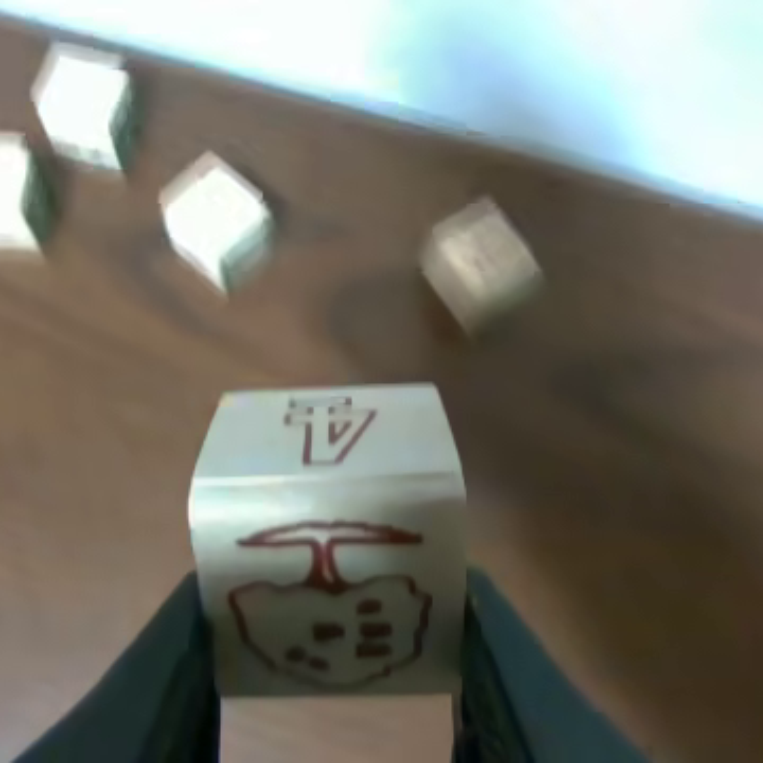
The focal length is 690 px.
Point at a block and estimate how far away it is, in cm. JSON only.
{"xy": [327, 494], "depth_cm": 7.7}
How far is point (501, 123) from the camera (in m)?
0.325
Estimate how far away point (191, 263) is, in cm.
28.7
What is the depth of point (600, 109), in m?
0.310
